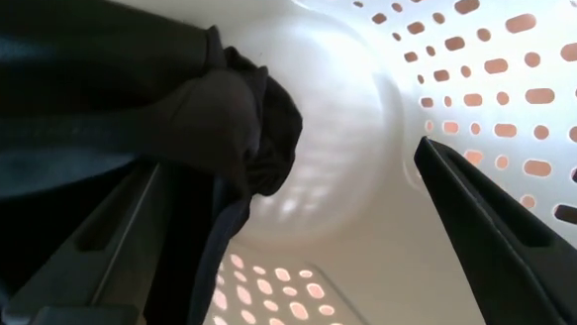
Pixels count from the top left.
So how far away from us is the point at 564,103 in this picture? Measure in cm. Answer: 27.5
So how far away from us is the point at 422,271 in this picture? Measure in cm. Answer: 34.5
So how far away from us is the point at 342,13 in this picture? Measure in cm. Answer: 37.7
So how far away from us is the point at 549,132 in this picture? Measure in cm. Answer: 29.0
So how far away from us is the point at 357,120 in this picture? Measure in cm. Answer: 45.5
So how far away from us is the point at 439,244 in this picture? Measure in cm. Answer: 35.7
